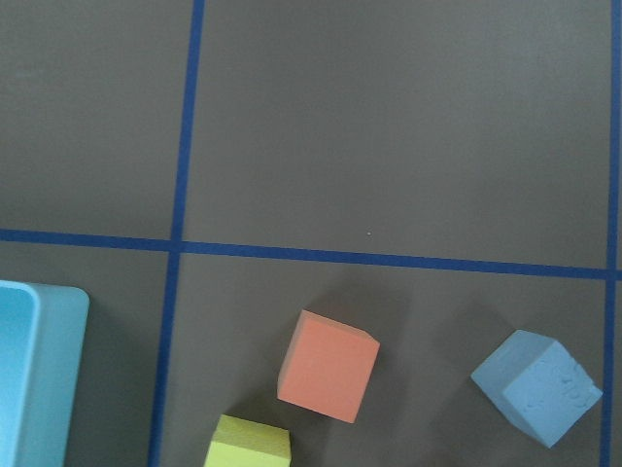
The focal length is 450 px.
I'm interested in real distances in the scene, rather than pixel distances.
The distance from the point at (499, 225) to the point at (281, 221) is 0.20 metres.
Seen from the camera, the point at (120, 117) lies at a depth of 0.40 metres.
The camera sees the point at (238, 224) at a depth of 0.40 metres.
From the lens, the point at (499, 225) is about 0.41 metres away.
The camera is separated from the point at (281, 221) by 0.40 metres.
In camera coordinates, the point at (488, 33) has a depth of 0.42 metres.
